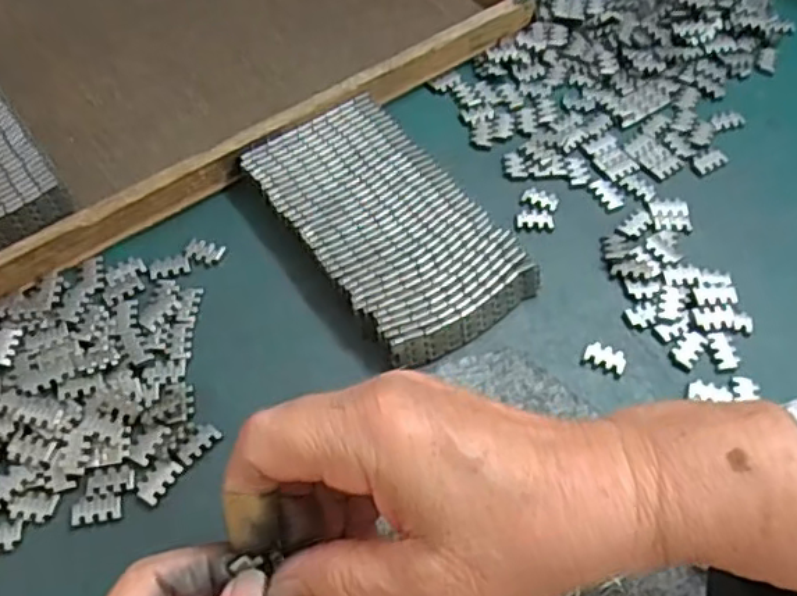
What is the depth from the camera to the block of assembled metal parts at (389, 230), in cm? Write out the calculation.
Edges: (315, 117), (481, 334)
True size parallel to the image plane ≈ 14.1 cm
Size in the image = √((481 - 315)² + (334 - 117)²) = 273 px
Focal length ≈ 780 px
Depth = focal length × true size / size in the image = 780 × 14.1 / 273 = 40.3 cm
